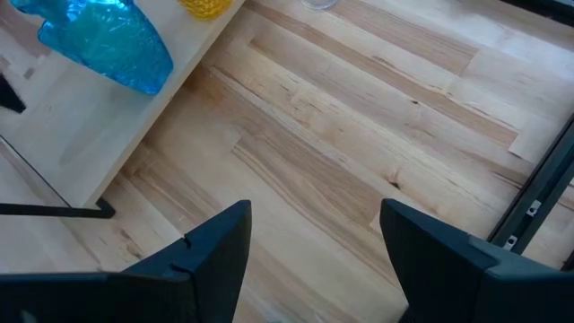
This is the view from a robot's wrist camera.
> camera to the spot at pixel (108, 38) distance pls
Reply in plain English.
255 mm or so.
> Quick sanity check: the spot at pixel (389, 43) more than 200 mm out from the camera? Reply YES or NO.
YES
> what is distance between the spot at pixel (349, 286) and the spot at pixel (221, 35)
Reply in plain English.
The distance is about 338 mm.
